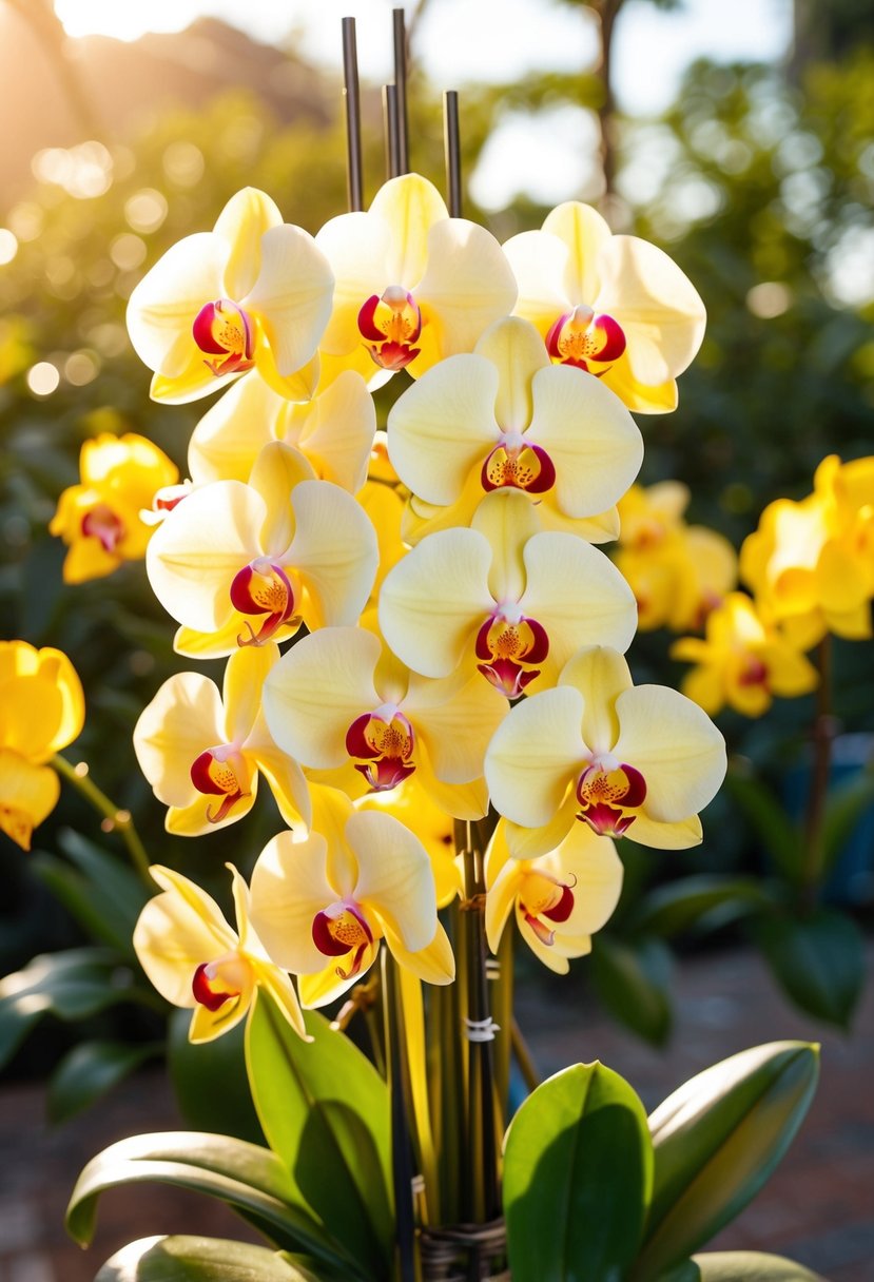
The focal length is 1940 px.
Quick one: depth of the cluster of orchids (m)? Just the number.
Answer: 0.706
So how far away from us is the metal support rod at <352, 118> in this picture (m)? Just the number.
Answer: 0.804
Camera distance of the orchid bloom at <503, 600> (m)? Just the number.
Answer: 0.721
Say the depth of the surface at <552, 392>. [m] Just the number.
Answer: 0.729
